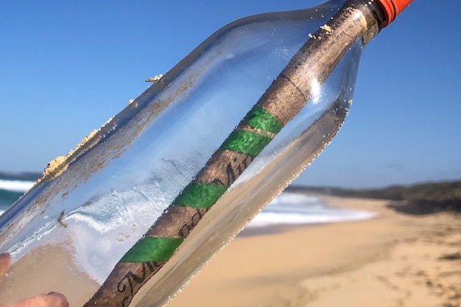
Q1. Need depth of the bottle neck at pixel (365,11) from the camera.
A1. around 12.9 inches

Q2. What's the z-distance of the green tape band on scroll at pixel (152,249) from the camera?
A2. around 11.4 inches

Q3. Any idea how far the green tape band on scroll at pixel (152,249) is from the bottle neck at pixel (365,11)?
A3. around 6.1 inches

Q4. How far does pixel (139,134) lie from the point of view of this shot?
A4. around 12.9 inches

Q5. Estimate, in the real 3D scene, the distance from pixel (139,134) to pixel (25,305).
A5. around 3.8 inches

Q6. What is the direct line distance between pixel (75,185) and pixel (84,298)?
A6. around 2.2 inches

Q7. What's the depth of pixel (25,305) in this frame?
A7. around 12.0 inches

